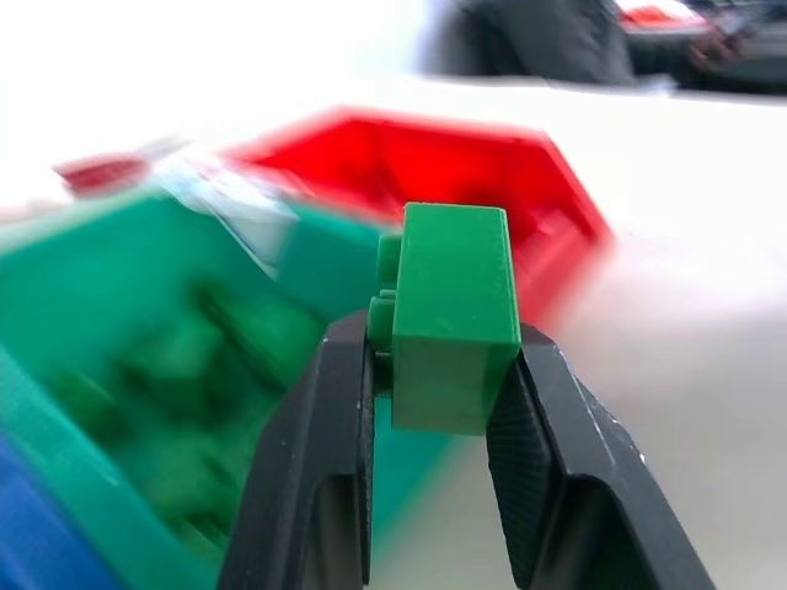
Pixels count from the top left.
The length of the small green studded block at <451, 315> is what? (in cm) Answer: 4.3
How wide does the hand have to open to take the small green studded block at <451, 315>? (in cm) Answer: 2.5
